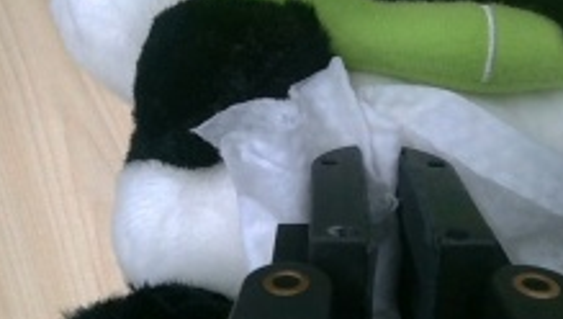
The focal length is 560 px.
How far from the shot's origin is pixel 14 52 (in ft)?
0.826

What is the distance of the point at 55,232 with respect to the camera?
0.228 m

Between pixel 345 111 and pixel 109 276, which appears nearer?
pixel 345 111

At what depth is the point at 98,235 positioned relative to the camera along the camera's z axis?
0.736ft

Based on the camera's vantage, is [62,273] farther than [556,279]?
Yes

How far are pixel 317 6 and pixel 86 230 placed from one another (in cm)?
14.2

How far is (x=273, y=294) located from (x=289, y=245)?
0.059ft

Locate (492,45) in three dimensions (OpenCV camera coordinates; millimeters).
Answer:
(47, -25, 121)

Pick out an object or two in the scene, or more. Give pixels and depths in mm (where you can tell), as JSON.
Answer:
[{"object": "crumpled white wipe", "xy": [523, 178], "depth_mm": 102}, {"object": "green bamboo stalk", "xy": [446, 37]}]

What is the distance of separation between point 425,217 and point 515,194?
0.113ft

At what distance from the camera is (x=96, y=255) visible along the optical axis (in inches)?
8.76

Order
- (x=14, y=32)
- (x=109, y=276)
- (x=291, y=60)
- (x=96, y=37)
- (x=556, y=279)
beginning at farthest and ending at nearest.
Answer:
1. (x=14, y=32)
2. (x=109, y=276)
3. (x=96, y=37)
4. (x=291, y=60)
5. (x=556, y=279)

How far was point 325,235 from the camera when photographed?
0.245 ft

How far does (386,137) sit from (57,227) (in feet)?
0.547

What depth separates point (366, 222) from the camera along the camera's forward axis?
0.253ft

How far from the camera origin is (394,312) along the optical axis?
0.090m

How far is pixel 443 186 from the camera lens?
8.6 cm

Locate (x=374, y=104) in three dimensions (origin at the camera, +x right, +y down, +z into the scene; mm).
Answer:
(19, -11, 114)
